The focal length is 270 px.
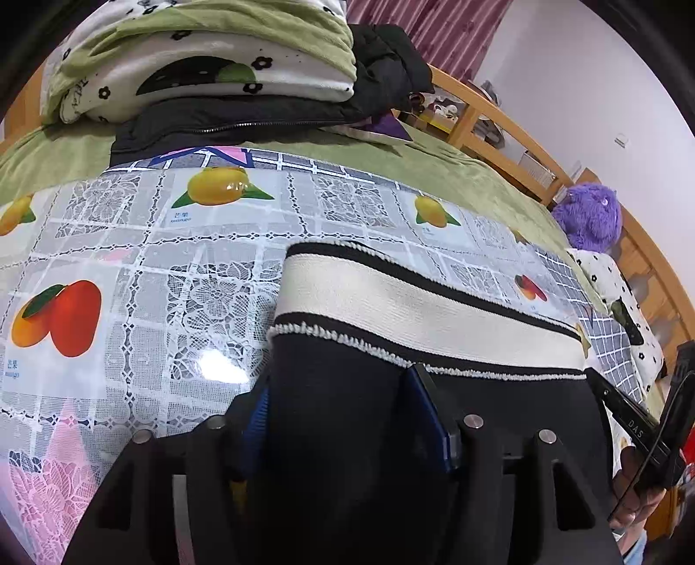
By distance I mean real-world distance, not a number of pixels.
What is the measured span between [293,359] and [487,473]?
0.07 m

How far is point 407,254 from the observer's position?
23.5 centimetres

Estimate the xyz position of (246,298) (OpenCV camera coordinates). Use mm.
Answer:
(-57, -2, 152)

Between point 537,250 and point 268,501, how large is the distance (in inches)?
24.37

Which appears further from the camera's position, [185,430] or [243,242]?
[243,242]

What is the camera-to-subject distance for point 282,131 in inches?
12.78

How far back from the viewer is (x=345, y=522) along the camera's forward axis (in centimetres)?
6.5

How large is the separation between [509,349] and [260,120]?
1.230 feet

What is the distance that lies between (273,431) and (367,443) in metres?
0.03

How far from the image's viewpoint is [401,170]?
41.5cm

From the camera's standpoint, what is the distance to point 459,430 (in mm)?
69

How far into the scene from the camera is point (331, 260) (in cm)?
10.8

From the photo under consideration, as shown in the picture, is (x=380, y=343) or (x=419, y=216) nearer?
(x=380, y=343)

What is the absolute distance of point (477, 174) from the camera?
0.67 m

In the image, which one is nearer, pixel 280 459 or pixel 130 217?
pixel 280 459

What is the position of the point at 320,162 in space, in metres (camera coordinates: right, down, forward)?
(-0.028, -0.178, 0.307)

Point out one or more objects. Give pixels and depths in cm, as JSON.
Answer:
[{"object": "cream waistband", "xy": [416, 304], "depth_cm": 11.2}]

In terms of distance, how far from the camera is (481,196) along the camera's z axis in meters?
0.54
